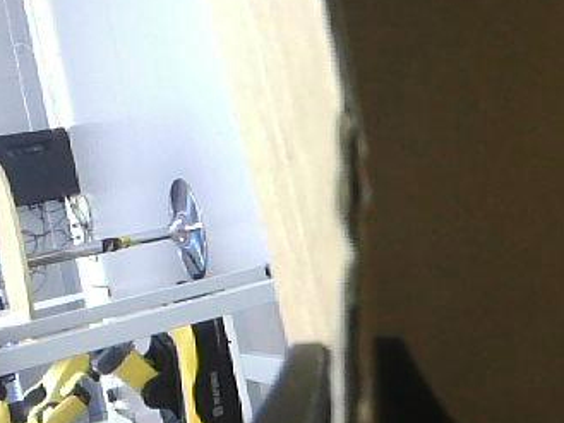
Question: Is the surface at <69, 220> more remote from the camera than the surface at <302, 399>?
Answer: yes

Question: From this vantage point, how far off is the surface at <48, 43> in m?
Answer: around 4.78 meters

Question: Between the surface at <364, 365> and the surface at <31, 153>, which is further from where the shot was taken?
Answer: the surface at <31, 153>

